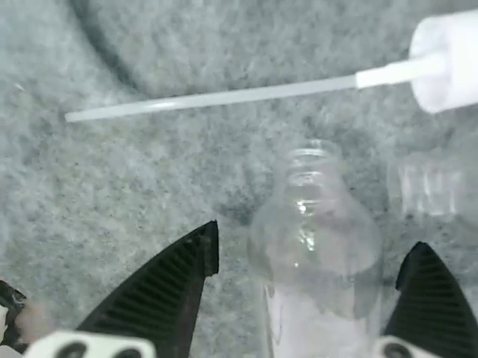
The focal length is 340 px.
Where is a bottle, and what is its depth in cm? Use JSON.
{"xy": [314, 245], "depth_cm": 11.7}
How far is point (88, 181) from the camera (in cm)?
12.1
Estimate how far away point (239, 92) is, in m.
0.104
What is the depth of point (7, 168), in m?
0.121
